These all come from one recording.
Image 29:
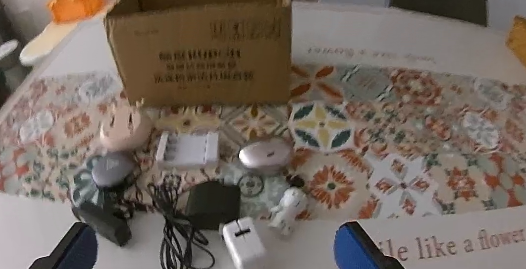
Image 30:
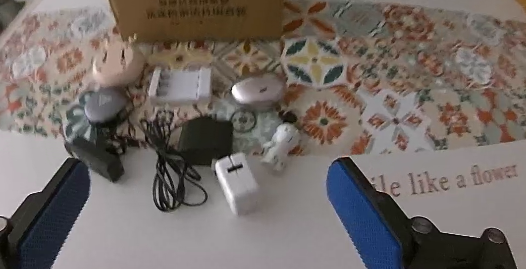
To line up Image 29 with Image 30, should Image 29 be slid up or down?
up
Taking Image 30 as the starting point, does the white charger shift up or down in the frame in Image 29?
down
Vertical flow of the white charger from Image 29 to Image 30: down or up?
up
